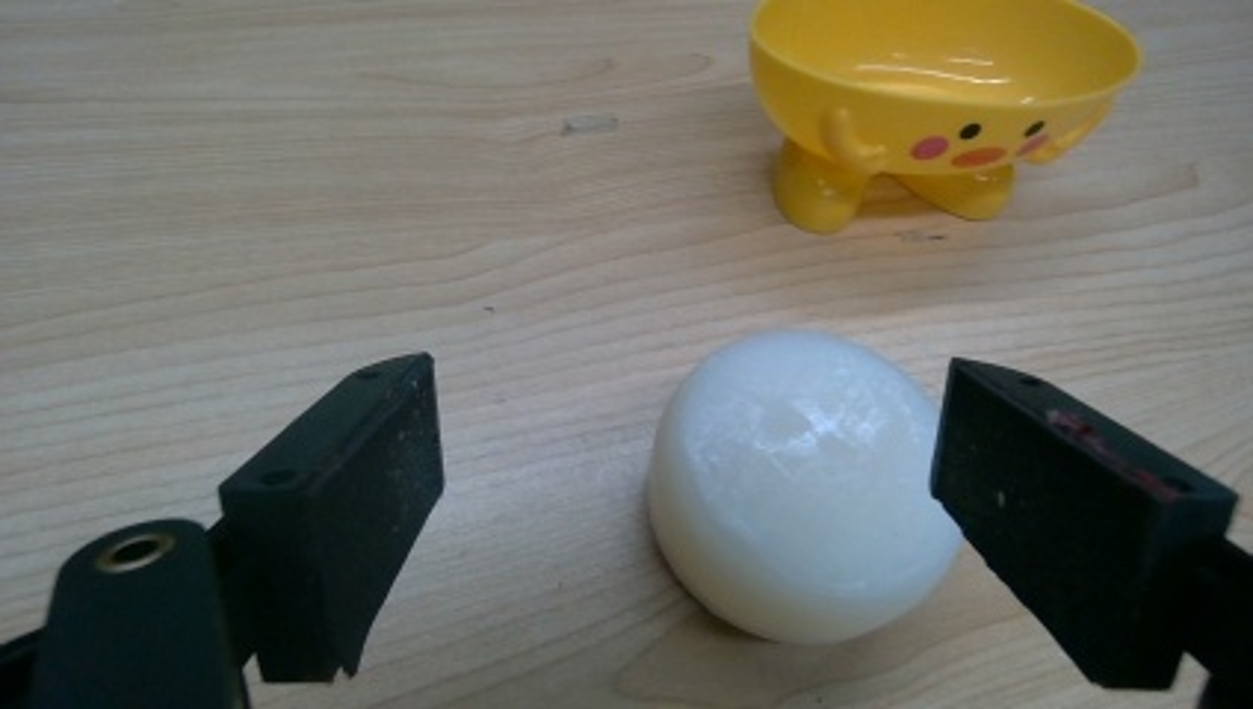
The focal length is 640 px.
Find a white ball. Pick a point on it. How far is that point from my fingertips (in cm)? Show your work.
Where the fingertips would meet: at (681, 397), depth ≈ 11.4 cm
White ball: at (808, 485), depth ≈ 12.2 cm
Ahead = object depth - fingertip depth = 12.2 - 11.4 = 0.8 cm
Right of the fingertips ≈ 2.5 cm
Down from the fingertips ≈ 1.8 cm
Total distance = sqrt(ahead^2 + right^2 + down^2) = sqrt(0.8^2 + 2.5^2 + 1.8^2) = 3.2 cm
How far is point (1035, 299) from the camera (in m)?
0.211
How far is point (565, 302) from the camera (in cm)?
19.0
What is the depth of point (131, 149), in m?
0.207
